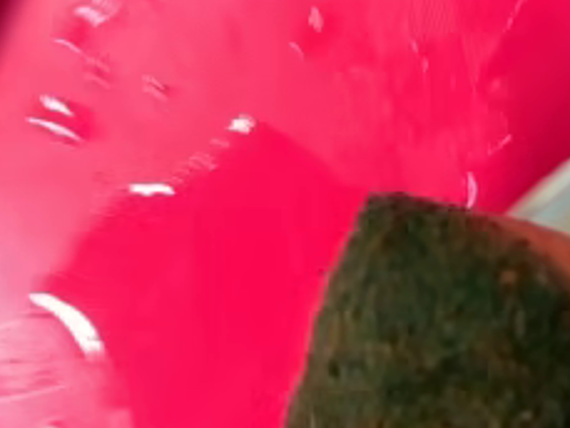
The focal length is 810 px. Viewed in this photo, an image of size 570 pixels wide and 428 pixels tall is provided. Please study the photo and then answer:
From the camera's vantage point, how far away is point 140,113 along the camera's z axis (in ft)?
0.414

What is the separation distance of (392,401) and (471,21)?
0.070 m

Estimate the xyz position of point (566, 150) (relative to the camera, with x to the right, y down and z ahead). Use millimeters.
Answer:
(43, -9, 121)

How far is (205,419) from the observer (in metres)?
0.139

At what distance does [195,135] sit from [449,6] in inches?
1.66

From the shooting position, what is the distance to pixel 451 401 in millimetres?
65

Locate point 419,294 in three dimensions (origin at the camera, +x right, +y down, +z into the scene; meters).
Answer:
(0.011, 0.007, 0.067)

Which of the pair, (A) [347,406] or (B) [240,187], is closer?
(A) [347,406]

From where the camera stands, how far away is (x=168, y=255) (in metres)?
0.132

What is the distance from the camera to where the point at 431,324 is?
0.217 ft

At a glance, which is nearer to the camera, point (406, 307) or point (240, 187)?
point (406, 307)

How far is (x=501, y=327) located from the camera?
2.57 inches

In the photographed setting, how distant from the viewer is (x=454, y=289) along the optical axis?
66 mm

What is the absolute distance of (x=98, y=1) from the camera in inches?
4.82

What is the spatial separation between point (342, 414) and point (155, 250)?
7.1cm

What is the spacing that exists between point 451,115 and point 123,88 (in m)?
0.050

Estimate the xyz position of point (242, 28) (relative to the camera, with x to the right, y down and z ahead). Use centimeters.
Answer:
(-0.6, -2.7, 12.1)

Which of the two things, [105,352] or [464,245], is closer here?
[464,245]

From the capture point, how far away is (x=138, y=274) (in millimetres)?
133

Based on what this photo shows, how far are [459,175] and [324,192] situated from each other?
0.068 feet
